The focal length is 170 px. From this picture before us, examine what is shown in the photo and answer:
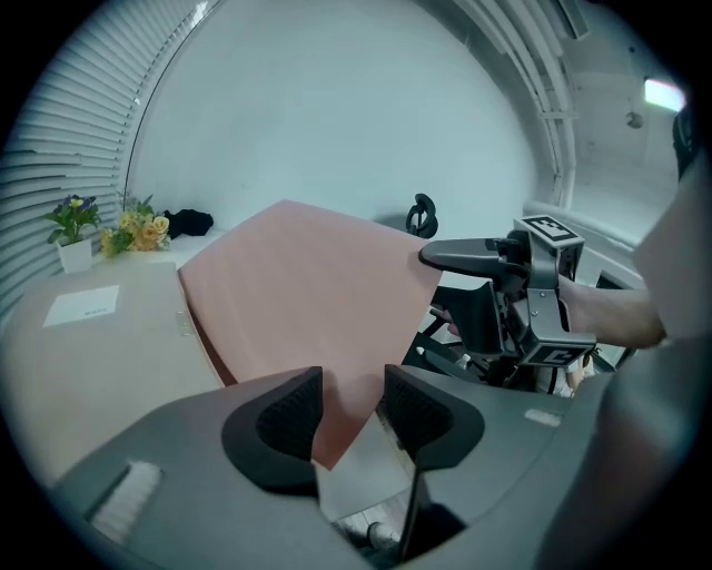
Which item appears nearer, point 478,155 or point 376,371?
point 376,371

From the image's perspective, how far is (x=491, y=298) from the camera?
0.161 metres

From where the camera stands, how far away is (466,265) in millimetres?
142

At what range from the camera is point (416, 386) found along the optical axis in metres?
0.077

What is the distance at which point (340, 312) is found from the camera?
0.446 feet

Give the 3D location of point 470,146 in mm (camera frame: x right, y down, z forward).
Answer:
(782, -940, 830)

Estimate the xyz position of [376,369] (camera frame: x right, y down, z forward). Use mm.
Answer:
(15, 64, 115)

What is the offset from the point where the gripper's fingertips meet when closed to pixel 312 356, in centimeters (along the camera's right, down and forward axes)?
(-4.3, 0.5, 1.3)

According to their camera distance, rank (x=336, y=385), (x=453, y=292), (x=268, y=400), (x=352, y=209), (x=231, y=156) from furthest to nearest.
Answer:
1. (x=352, y=209)
2. (x=231, y=156)
3. (x=453, y=292)
4. (x=336, y=385)
5. (x=268, y=400)

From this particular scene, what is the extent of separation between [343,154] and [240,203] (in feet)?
1.595

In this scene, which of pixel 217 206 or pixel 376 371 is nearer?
pixel 376 371

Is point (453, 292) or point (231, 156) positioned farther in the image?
point (231, 156)

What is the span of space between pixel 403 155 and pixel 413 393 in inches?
39.08

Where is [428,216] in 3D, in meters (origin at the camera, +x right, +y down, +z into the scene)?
(0.283, -0.259, 0.601)

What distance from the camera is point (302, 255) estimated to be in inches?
6.52

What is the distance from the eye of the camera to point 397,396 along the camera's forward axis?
0.301 ft

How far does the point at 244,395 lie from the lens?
61 millimetres

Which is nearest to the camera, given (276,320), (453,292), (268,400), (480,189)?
(268,400)

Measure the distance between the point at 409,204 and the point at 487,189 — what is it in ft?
2.839

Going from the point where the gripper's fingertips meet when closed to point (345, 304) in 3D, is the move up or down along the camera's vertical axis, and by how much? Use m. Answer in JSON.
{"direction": "up", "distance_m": 0.035}

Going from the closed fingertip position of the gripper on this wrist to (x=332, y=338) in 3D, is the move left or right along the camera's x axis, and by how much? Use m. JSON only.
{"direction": "left", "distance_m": 0.027}

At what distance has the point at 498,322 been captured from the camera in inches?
5.81

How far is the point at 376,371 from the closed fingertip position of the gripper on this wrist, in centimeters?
1.5

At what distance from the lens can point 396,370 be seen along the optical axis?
0.324 feet

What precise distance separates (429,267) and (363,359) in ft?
0.344

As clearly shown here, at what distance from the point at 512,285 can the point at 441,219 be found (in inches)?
41.44

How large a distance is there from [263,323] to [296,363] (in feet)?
0.159
